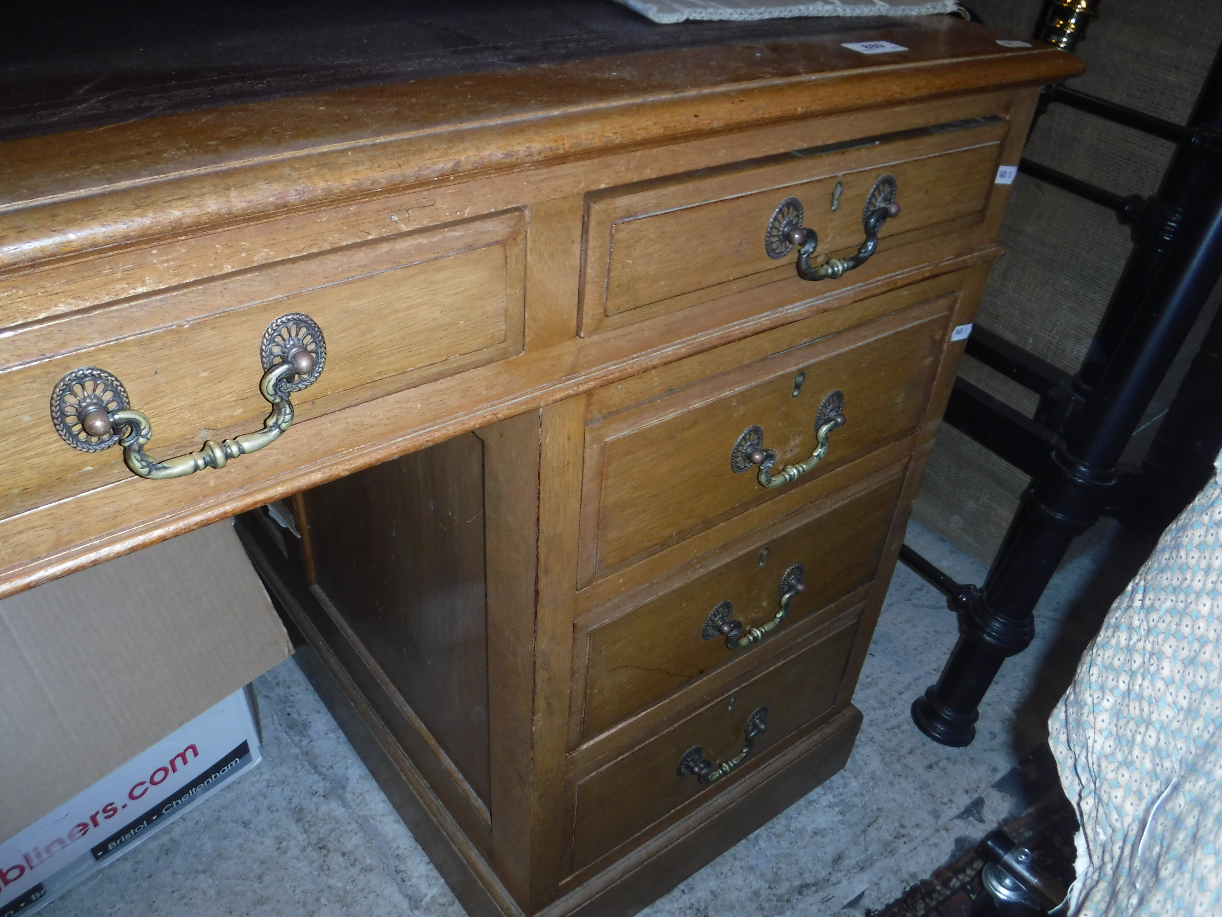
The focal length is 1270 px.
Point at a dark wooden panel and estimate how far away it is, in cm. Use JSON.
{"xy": [414, 584], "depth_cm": 123.0}
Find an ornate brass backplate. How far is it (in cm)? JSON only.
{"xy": [83, 402], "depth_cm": 70.0}
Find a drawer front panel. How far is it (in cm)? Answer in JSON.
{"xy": [743, 203], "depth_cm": 91.9}
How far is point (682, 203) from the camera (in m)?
0.881
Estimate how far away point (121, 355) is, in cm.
70.7
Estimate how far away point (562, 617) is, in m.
1.035
